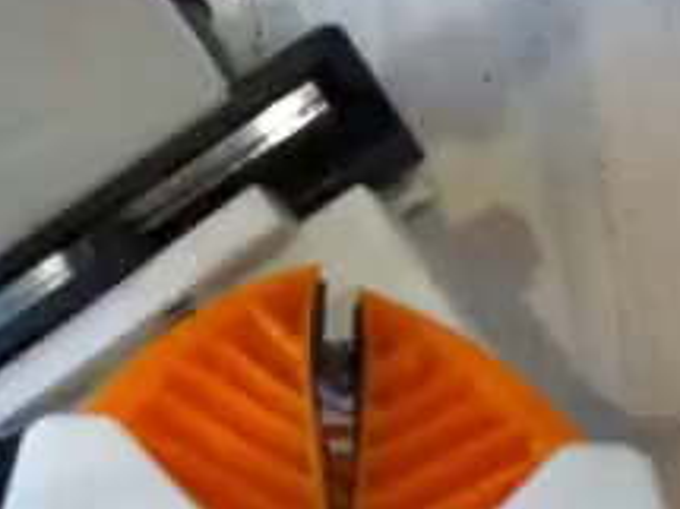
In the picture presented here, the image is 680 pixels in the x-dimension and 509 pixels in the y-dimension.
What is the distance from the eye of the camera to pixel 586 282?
1.238ft

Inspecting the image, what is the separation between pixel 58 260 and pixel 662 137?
0.757ft

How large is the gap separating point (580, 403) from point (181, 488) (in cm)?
25.3

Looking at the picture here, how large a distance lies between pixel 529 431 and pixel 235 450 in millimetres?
39

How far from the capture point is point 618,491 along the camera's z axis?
0.457ft

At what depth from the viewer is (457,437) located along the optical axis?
0.496 ft

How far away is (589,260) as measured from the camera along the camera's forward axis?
1.240 feet

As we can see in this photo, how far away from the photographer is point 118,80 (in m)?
0.193

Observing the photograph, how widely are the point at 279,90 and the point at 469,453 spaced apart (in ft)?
0.272

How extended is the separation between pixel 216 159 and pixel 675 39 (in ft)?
0.729

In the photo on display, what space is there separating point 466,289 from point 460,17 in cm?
9.4

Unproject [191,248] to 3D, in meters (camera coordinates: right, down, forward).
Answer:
(-0.027, -0.001, 0.206)

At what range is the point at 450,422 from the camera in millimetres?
153

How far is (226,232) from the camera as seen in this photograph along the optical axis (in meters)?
0.205

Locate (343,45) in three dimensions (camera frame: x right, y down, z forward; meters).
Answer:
(0.000, -0.036, 0.205)

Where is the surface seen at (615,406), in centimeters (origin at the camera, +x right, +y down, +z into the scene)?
(8.8, 4.9, 37.0)

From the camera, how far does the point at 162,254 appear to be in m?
0.207

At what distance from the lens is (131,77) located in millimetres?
194

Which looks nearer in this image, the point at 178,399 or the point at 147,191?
the point at 178,399
